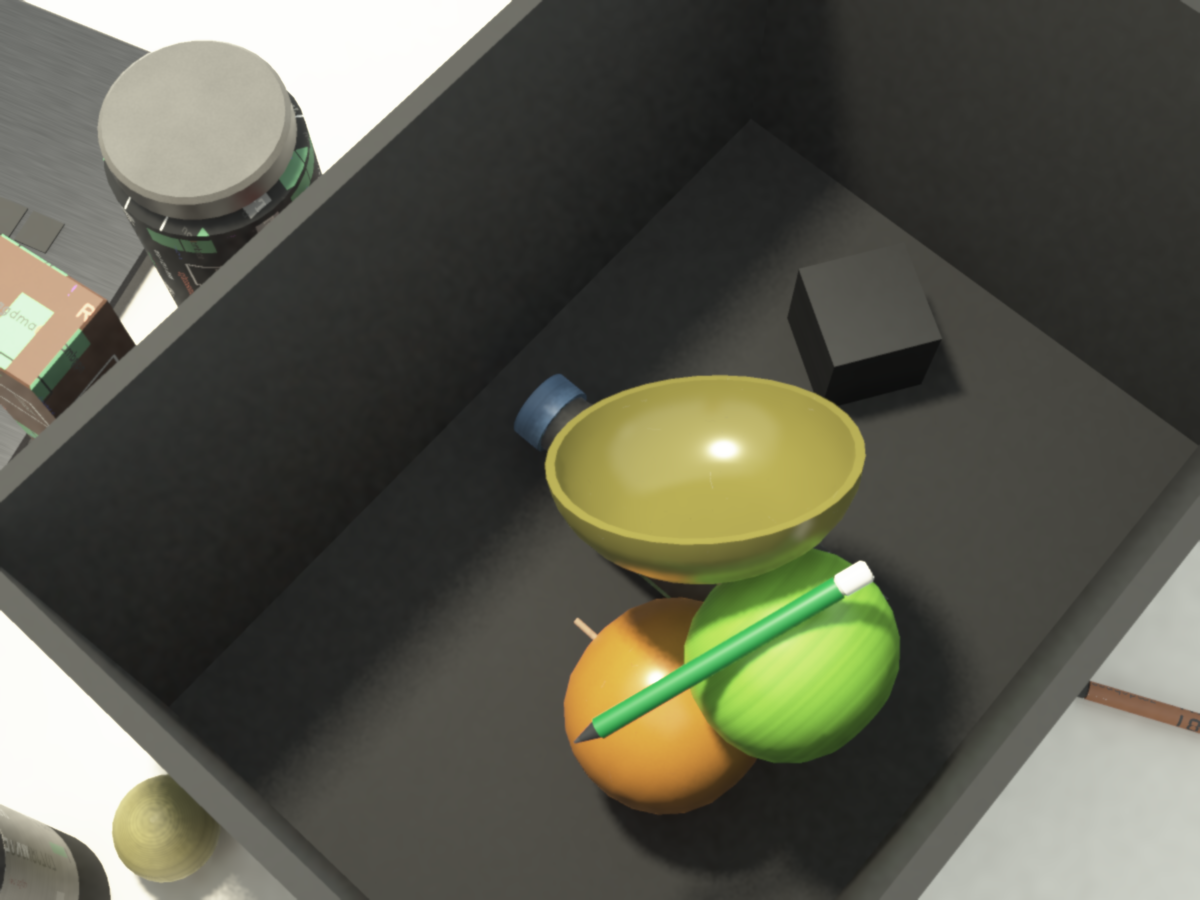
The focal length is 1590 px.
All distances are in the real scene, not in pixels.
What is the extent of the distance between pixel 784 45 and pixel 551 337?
0.519 feet

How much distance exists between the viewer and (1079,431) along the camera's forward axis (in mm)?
676

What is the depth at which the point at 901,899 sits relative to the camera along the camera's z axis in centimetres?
39.7

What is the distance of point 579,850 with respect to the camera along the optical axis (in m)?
0.61

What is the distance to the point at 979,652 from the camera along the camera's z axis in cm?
64.2

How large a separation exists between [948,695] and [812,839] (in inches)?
3.16

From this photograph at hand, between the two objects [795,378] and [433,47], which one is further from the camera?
[433,47]

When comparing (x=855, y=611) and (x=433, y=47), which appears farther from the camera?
(x=433, y=47)

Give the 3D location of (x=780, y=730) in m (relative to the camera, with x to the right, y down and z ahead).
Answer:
(0.056, 0.088, 0.496)

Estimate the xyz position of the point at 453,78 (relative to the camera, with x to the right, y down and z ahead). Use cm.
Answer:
(-4.5, -11.4, 48.6)

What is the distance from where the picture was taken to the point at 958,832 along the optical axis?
0.40 m

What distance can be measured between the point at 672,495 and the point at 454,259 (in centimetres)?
11.7

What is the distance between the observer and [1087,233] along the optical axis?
2.028 feet

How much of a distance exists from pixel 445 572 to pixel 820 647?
0.693ft

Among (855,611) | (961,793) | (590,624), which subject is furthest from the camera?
(590,624)

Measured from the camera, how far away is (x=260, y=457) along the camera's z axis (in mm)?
551

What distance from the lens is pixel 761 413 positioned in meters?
0.55
